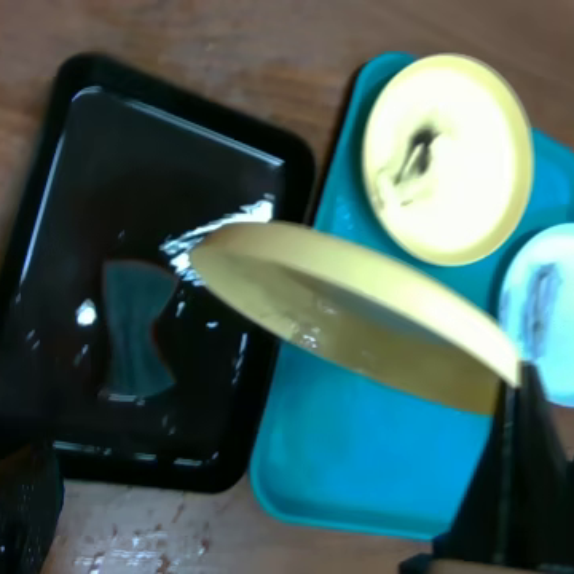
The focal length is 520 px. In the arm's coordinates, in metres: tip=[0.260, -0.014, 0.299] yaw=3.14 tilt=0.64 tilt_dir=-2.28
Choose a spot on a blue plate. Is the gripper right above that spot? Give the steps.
Blue plate: pixel (365, 455)
Going straight down, the gripper lands at: (125, 339)
Gap right in the image ~ 0.202 m
Gap up in the image ~ -0.109 m
Image right, in the arm's axes = (cos(yaw), sin(yaw)) = (cos(3.14), sin(3.14)) = (-1.000, 0.002)
Image up, in the arm's axes = (-sin(yaw), cos(yaw)) = (-0.002, -1.000)
Move = gap right * image right + gap up * image up = 0.202 * (-1.000, 0.002) + (-0.109) * (-0.002, -1.000) = (-0.202, 0.109) m
Goal = tip + move = (0.260, -0.014) + (-0.202, 0.109) = (0.058, 0.095) m
Distance to move = sqrt((-0.202)**2 + 0.109**2) = 0.230 m
Lined up (within 0.02 m)? 0.230 >= 0.02, so no
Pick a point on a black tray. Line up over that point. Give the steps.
Black tray: pixel (157, 161)
Going straight down, the gripper lands at: (125, 339)
Gap right in the image ~ 0.020 m
Gap up in the image ~ 0.130 m
Image right, in the arm's axes = (cos(yaw), sin(yaw)) = (cos(3.14), sin(3.14)) = (-1.000, 0.002)
Image up, in the arm's axes = (-sin(yaw), cos(yaw)) = (-0.002, -1.000)
Move = gap right * image right + gap up * image up = 0.020 * (-1.000, 0.002) + 0.130 * (-0.002, -1.000) = (-0.020, -0.130) m
Goal = tip + move = (0.260, -0.014) + (-0.020, -0.130) = (0.240, -0.144) m
Distance to move = sqrt((-0.020)**2 + (-0.130)**2) = 0.132 m
Lined up already (within 0.02 m)? 0.132 >= 0.02, so no
